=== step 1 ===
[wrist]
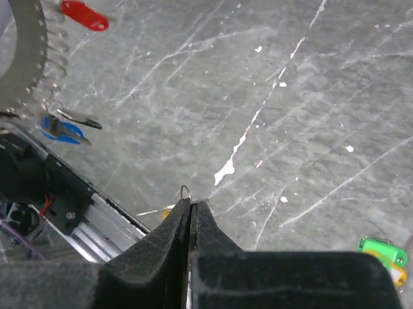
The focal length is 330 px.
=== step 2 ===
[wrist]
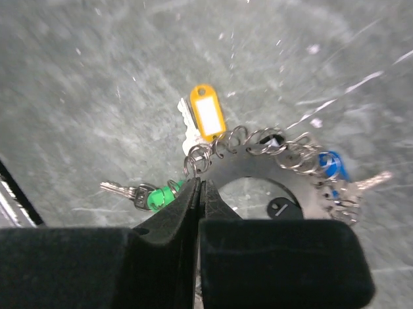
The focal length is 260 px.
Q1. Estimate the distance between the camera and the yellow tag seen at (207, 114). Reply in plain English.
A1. The yellow tag seen at (207, 114) appears at a camera distance of 0.213 meters.

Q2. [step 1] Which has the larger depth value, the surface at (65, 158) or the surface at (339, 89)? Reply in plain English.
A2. Looking at the surface at (65, 158) and the surface at (339, 89), the one further back is the surface at (65, 158).

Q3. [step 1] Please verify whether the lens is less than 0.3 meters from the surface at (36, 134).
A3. no

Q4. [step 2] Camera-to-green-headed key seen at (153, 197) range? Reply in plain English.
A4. The green-headed key seen at (153, 197) has a depth from the camera of 0.227 meters.

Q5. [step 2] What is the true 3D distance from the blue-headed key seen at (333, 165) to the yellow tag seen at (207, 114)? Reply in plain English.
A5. The vector from the blue-headed key seen at (333, 165) to the yellow tag seen at (207, 114) has a length of 0.112 meters.

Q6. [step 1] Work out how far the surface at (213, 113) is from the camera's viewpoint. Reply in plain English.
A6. The distance between the lens and the surface at (213, 113) is 0.441 meters.

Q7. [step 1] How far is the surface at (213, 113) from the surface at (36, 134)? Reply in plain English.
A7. Going straight from the surface at (213, 113) to the surface at (36, 134) covers 0.316 meters.

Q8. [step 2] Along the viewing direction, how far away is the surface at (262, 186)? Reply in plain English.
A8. Looking through the camera, the surface at (262, 186) is about 0.222 meters away.

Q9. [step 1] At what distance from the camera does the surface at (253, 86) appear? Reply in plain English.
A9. The depth of the surface at (253, 86) is 0.426 meters.

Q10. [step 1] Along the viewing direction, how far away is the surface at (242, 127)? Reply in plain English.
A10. The surface at (242, 127) appears at a camera distance of 0.424 meters.

